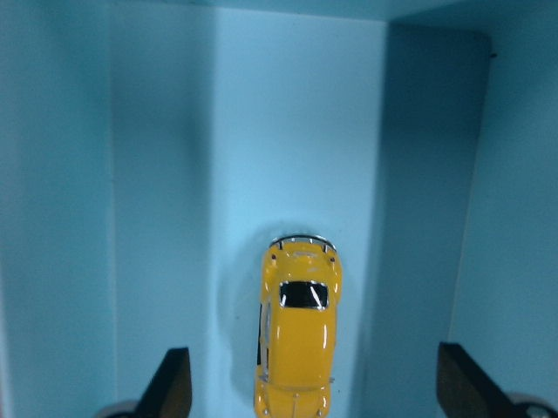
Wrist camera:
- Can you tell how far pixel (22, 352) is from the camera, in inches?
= 7
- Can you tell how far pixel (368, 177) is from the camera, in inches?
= 10
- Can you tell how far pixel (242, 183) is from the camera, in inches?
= 9
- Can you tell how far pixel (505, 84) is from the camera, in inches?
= 9
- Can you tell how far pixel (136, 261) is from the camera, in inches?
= 9
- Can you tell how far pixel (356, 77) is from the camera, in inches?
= 9
